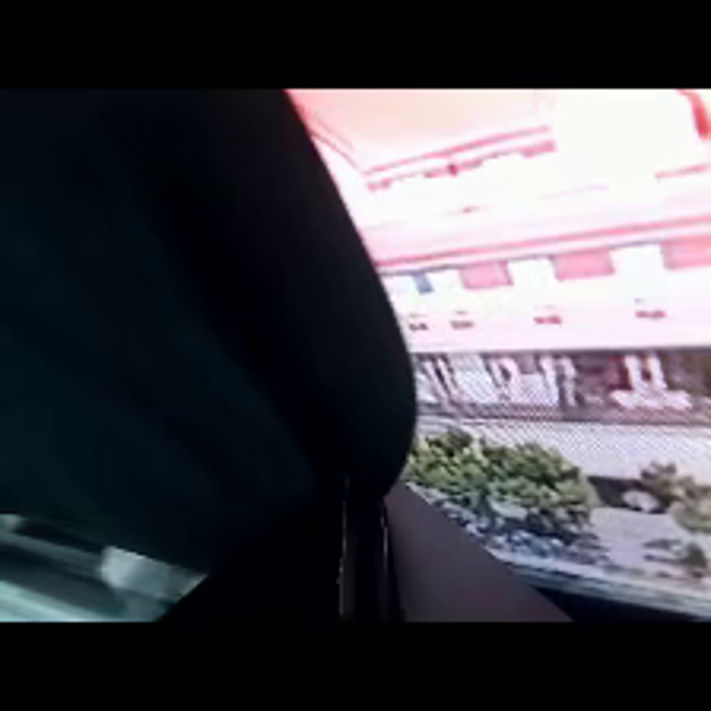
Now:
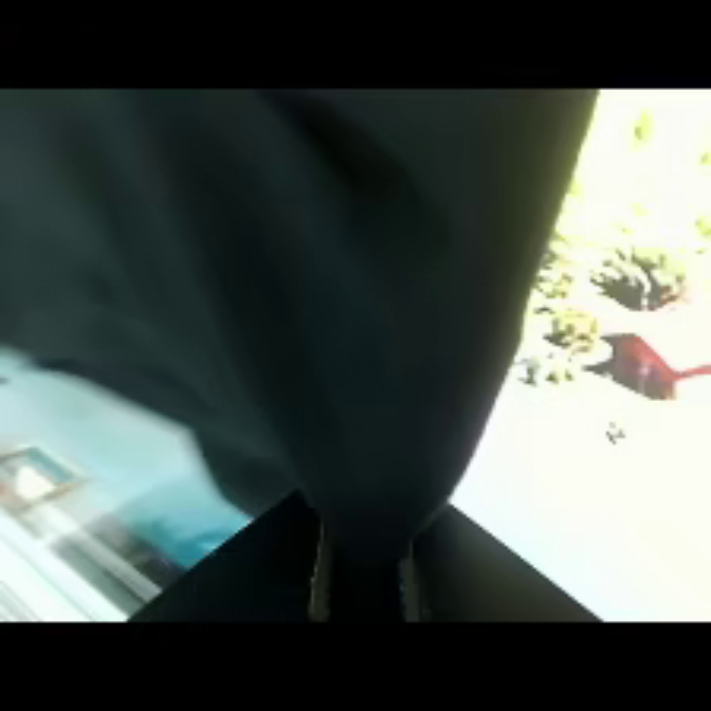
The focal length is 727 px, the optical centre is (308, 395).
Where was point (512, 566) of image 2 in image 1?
on the gripper
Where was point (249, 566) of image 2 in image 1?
on the gripper
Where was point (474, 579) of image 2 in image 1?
on the gripper
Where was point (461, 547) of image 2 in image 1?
on the gripper
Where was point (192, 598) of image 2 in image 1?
on the gripper
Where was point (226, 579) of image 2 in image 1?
on the gripper
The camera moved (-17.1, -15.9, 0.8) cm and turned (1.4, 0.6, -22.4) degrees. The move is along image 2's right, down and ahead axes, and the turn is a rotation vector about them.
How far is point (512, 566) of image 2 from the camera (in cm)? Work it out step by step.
Match in image 1: it moves with the camera, so can't triangulate
Depth by eye ≈ 12.0 cm
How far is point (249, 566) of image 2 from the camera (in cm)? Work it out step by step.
Match in image 1: it moves with the camera, so can't triangulate
Depth by eye ≈ 11.9 cm
